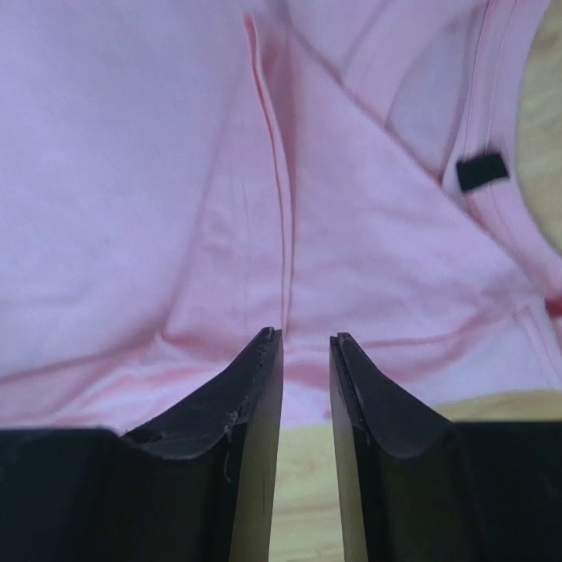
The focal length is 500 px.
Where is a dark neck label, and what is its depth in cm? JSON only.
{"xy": [482, 171], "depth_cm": 22.1}
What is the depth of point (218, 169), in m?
0.24
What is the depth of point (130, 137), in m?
0.24
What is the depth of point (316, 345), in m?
0.28
